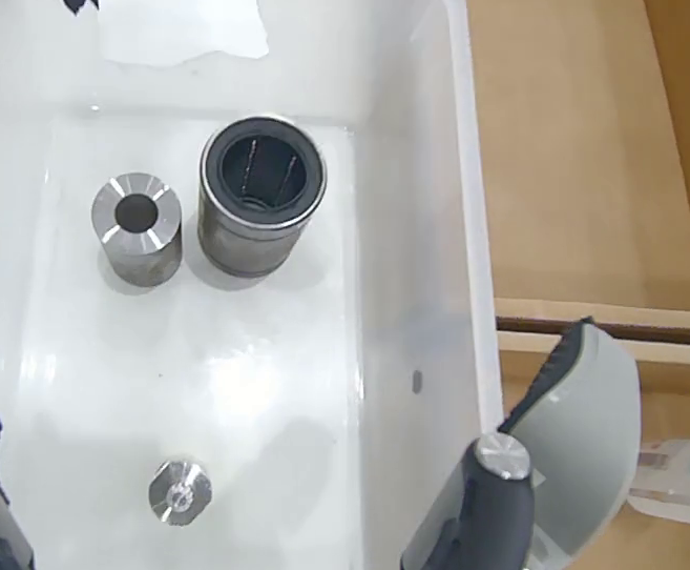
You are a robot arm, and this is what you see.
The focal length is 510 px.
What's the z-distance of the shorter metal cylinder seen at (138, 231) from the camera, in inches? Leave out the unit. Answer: 8.4
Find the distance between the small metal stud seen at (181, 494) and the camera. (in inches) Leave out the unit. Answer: 7.2
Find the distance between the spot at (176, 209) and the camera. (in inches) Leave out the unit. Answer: 8.3
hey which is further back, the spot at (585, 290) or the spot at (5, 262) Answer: spot at (585, 290)
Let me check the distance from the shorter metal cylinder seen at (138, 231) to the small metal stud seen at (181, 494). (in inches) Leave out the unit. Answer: 4.5
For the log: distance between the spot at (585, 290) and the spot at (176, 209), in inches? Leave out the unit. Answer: 9.3
